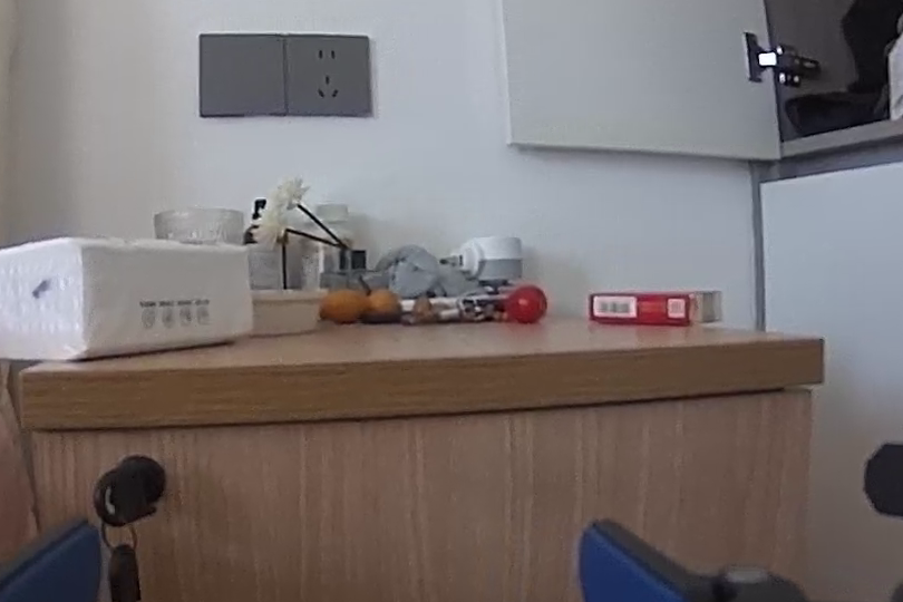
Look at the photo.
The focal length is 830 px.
### Using a depth slice that isolates whichever of the wall socket located at (328, 66) and the nightstand located at (358, 543) is nearer, would the slice exclude the nightstand located at (358, 543)? Format: JSON
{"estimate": "no"}

### If the key located at (123, 563) shifted slightly left in the frame, would the horizontal distance between the key located at (123, 563) and the wall socket located at (328, 66) shrink? Format: JSON
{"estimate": "no"}

### To slide the key located at (123, 563) horizontally in the image until it touches the nightstand located at (358, 543), which way does the key located at (123, 563) move, right or left? Format: JSON
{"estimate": "right"}

### For which would a laser rangefinder at the camera measure a longer light flight time: the wall socket located at (328, 66) or the nightstand located at (358, 543)? Format: JSON
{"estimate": "the wall socket"}

